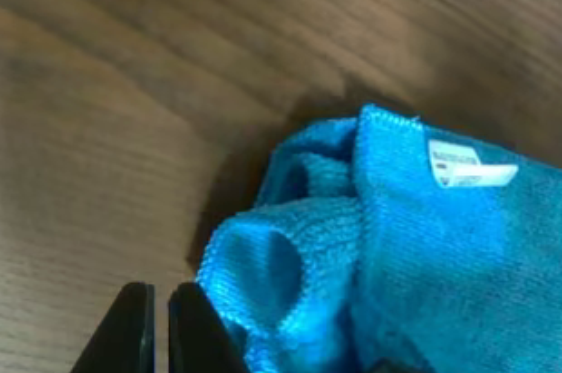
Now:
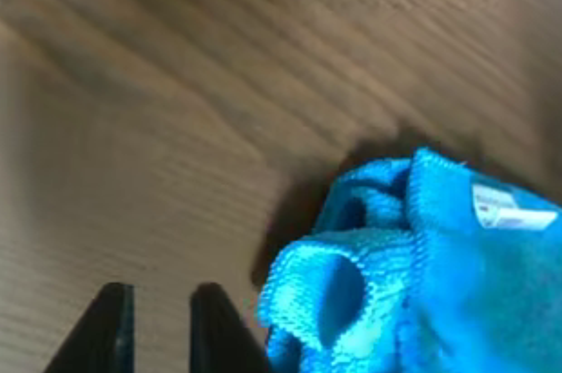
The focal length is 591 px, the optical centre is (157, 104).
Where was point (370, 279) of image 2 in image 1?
[308, 256]
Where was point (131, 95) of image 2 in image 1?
[31, 70]
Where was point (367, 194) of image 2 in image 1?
[309, 160]
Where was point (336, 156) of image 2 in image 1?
[275, 120]
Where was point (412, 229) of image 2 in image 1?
[359, 195]
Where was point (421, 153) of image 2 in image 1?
[368, 109]
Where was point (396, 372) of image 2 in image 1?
[349, 355]
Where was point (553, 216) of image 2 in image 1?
[518, 167]
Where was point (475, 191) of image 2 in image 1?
[432, 147]
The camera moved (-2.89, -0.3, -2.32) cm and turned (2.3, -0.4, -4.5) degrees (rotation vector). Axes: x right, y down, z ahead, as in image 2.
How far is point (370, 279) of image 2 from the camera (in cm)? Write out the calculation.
In image 1: (308, 256)
Lens distortion: small
Corrected for the turn = (308, 256) rotated by (-2.3, 0.4, 4.5) degrees = (301, 294)
Shift in x = 301 - 370 = -69 px
Pixels from centre = 301 - 157 = 144 px
Depth = (focal length * move right - pixels from centre * move ahead) / shift = (591 * (-2.89) - 144 * (-2.32)) / (-69) = (-1707.99 - (-334.08)) / (-69) = -1373.91 / (-69) = 19.9 cm
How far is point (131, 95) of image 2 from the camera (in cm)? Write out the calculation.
In image 1: (31, 70)
Lens distortion: small
Corrected for the turn = (31, 70) rotated by (-2.3, 0.4, 4.5) degrees = (38, 84)
Shift in x = 38 - 131 = -93 px
Pixels from centre = 38 - 157 = -119 px
Depth = (focal length * move right - pixels from centre * move ahead) / shift = (591 * (-2.89) - (-119) * (-2.32)) / (-93) = (-1707.99 - 276.08) / (-93) = -1984.07 / (-93) = 21.3 cm
